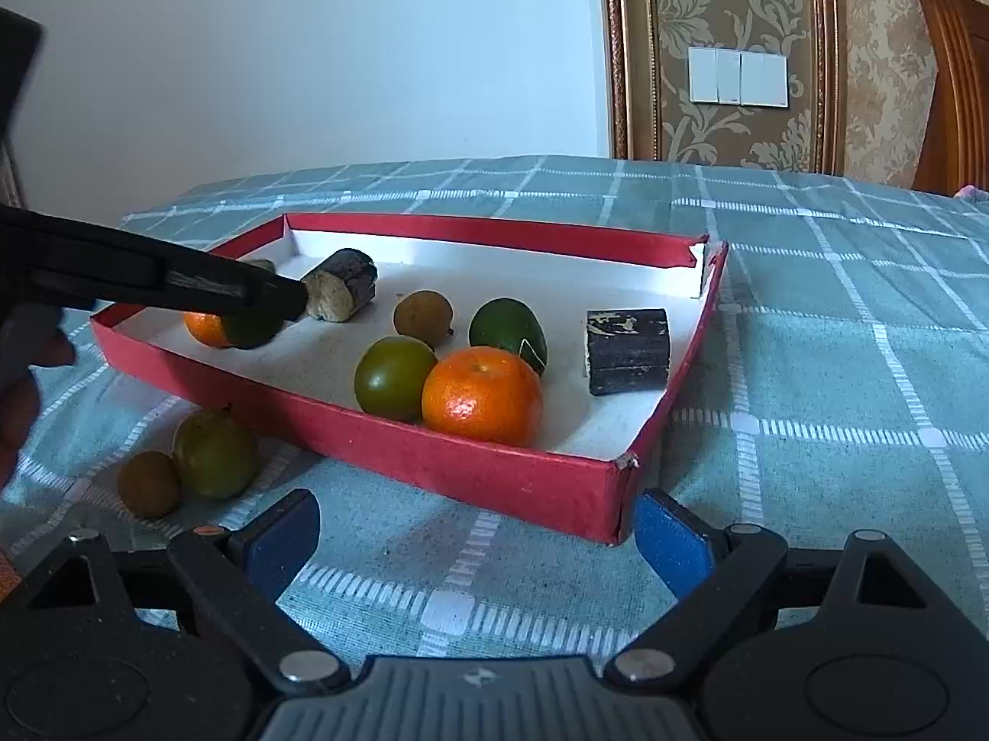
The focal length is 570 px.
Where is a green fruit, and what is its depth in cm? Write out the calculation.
Location: (506, 326)
Edges: (475, 314), (546, 345)
Apparent size = √((546 - 475)² + (345 - 314)²) = 77 px
Actual size ≈ 3.4 cm
Distance = focal length · actual size / apparent size = 570 · 3.4 / 77 = 25.2 cm
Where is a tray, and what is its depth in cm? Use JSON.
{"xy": [574, 481], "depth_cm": 16.0}
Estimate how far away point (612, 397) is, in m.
0.236
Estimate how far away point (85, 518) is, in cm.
19.3
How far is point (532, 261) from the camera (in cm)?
34.1
